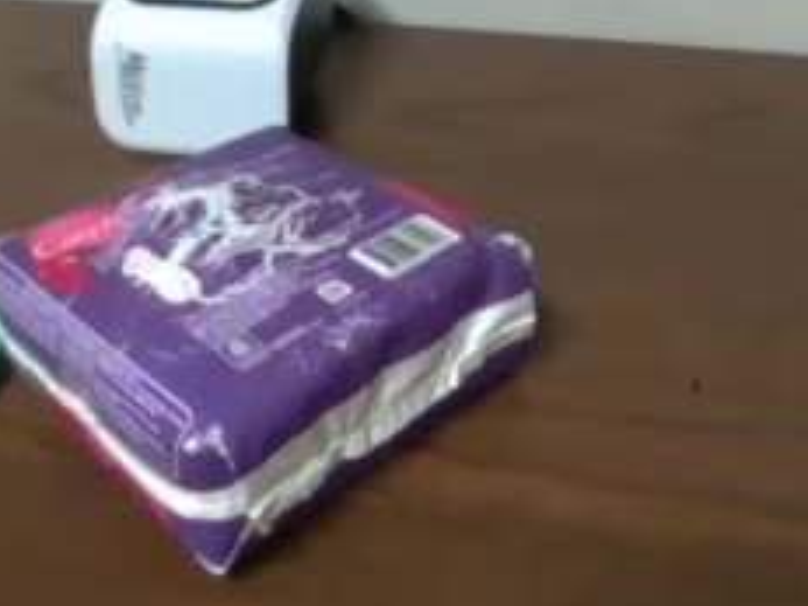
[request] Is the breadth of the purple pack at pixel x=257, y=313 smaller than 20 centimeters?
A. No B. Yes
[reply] B.
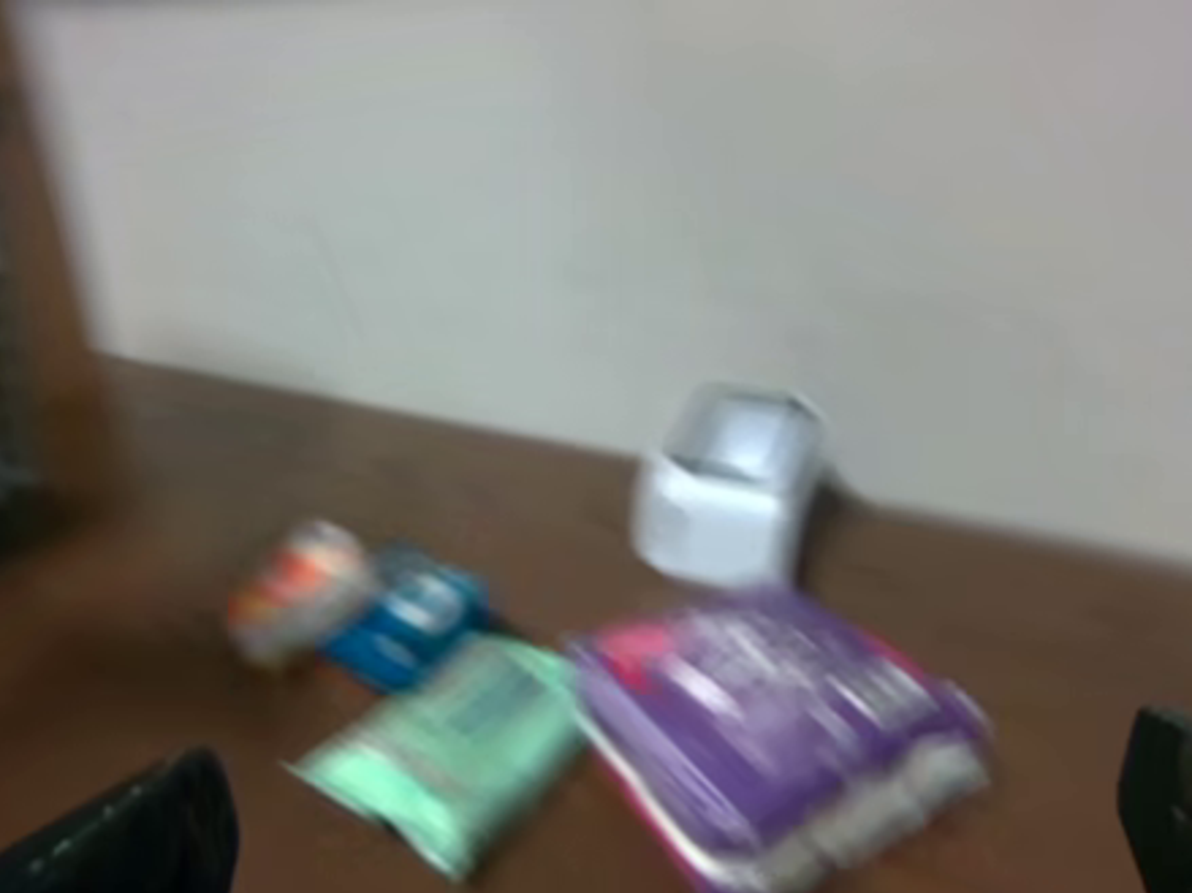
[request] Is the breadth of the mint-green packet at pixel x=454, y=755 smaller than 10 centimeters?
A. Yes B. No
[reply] A.
